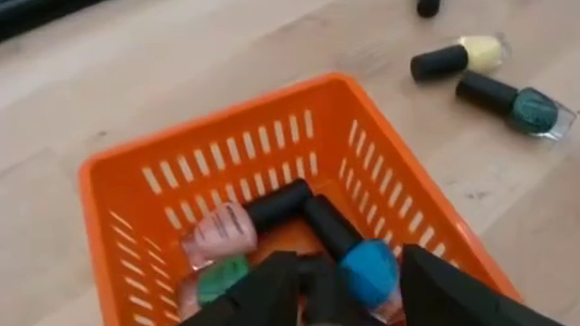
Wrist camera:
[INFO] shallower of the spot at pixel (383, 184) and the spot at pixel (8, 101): The spot at pixel (383, 184).
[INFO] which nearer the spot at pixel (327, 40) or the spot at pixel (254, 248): The spot at pixel (254, 248).
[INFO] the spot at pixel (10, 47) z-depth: 28.9 cm.
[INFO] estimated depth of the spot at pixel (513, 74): 24.5 cm.
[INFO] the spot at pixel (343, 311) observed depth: 14.1 cm.
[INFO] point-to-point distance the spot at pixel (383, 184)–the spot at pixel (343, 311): 5.4 cm.
